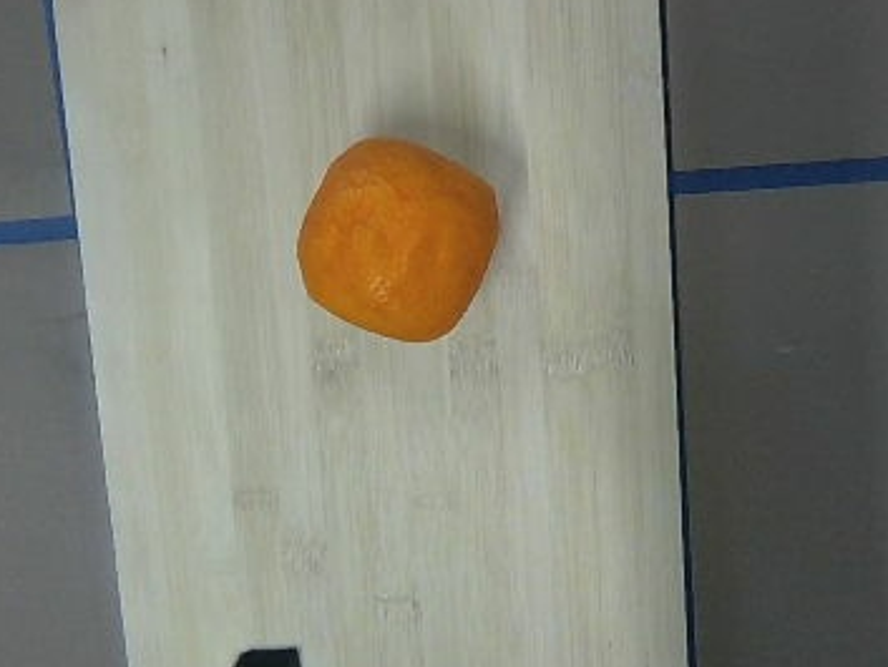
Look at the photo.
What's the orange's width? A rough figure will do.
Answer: 0.07 m.
